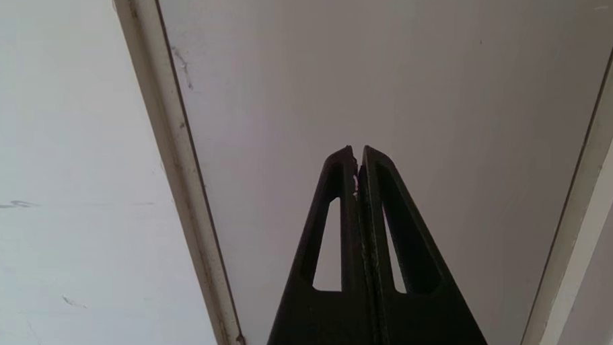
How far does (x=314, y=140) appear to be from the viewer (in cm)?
57.9

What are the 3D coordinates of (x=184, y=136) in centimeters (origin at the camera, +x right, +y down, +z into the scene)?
(-16.1, -4.7, 59.3)

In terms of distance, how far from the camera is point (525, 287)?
693mm

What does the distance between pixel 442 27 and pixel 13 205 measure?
0.63m

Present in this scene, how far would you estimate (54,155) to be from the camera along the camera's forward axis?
1.931 ft

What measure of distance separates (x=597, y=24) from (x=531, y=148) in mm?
160

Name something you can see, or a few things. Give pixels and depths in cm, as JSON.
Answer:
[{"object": "white door", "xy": [392, 52], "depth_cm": 50.8}]

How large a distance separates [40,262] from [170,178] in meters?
0.30

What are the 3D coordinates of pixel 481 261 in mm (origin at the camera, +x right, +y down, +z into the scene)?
(273, 138, 669)

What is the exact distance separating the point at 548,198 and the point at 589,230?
7.5 cm

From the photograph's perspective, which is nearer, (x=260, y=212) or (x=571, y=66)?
(x=571, y=66)

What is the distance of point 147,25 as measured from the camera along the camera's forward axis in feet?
1.69

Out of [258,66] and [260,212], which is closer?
[258,66]

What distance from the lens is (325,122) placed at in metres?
0.56

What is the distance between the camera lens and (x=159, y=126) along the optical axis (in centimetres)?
56.6

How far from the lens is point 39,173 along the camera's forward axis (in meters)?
0.61

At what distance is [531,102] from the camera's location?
52.7 centimetres

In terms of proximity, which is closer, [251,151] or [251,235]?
[251,151]
